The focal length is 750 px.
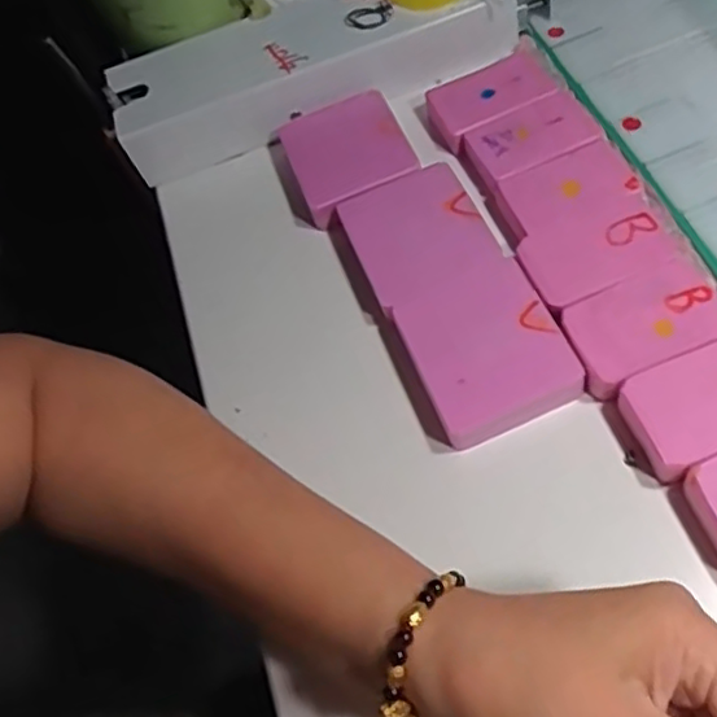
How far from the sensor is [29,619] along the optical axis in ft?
3.60

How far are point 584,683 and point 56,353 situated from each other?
247 mm

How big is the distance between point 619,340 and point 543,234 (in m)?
0.07

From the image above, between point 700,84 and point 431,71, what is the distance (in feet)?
0.53

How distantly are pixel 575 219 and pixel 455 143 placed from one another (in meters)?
0.10

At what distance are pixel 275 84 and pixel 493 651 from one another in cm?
34.4

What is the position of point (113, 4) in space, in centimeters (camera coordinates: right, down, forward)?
(-15.1, -22.0, 46.2)

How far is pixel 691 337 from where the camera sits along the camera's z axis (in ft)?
1.08

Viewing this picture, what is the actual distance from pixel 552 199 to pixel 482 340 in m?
0.09

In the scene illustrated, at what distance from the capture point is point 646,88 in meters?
0.42

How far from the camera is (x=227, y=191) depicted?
50.0cm

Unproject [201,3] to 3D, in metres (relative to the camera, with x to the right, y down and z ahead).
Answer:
(-0.100, -0.227, 0.472)

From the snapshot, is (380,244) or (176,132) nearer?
(380,244)

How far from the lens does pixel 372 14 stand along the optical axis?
1.476 ft

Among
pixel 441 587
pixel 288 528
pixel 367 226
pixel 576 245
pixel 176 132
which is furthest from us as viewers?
pixel 176 132

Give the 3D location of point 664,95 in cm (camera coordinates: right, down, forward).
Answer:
(17.8, -15.3, 41.7)

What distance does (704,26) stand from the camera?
44.1cm

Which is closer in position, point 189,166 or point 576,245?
point 576,245

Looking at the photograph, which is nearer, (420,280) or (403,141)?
(420,280)

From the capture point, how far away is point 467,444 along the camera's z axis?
342 mm

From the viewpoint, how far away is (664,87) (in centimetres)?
41.9

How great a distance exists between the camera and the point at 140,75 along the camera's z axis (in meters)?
0.48

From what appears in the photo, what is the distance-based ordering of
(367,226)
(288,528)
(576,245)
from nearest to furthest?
(288,528), (576,245), (367,226)
